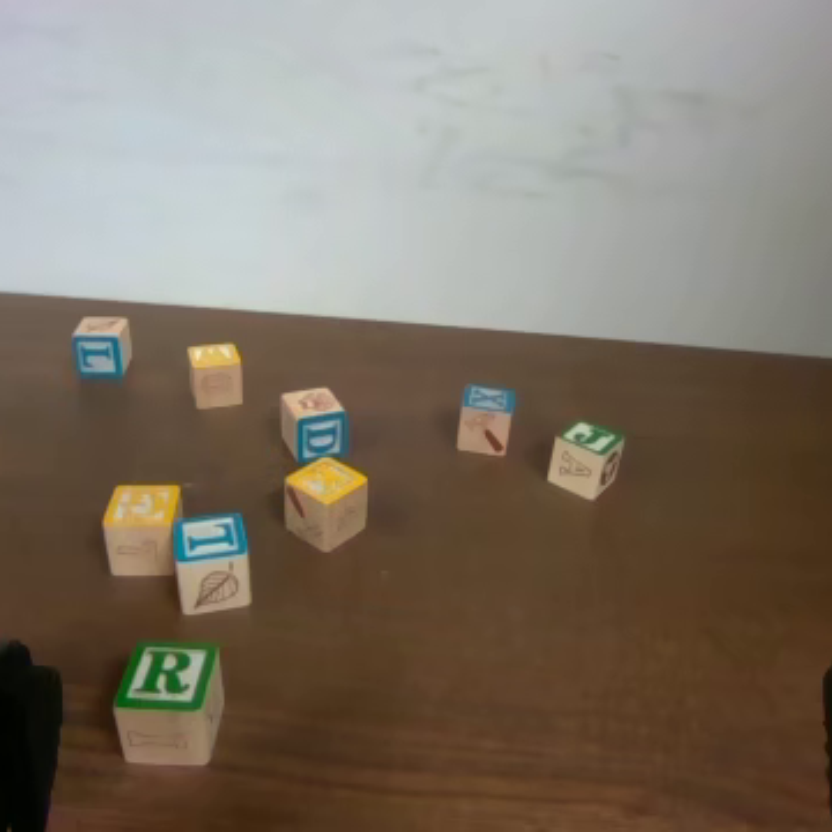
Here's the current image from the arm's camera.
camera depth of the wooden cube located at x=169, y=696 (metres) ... 0.257
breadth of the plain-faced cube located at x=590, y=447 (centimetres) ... 3.7
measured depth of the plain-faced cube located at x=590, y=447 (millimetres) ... 416
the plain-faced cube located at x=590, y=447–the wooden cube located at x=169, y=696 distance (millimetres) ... 255
